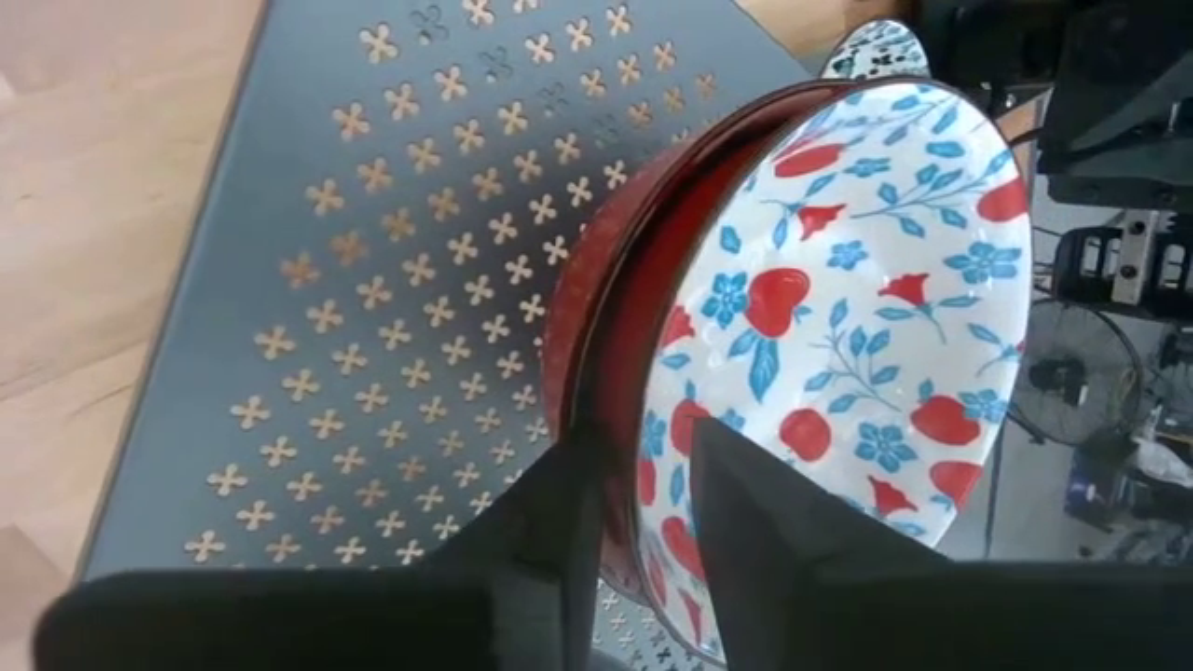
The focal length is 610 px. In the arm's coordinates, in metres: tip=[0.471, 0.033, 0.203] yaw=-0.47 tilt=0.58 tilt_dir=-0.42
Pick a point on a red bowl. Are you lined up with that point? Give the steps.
Red bowl: at (610, 301)
Where the gripper would land: (508, 347)
Error right in the picture ≈ -0.004 m
Error up in the picture ≈ 0.025 m
Picture right, in the arm's axes = (cos(yaw), sin(yaw)) = (cos(-0.47), sin(-0.47)) = (0.892, -0.453)
Picture up, in the arm's axes = (-sin(yaw), cos(yaw)) = (0.453, 0.892)
Move = error right × picture right + error up × picture up = -0.004 × (0.892, -0.453) + 0.025 × (0.453, 0.892) = (0.008, 0.024) m
Target = tip + move = (0.471, 0.033) + (0.008, 0.024) = (0.479, 0.057) m
Distance to move = √(0.008² + 0.024²) = 0.025 m
Lined up (within 0.02 m)? 0.025 ≥ 0.02, so no
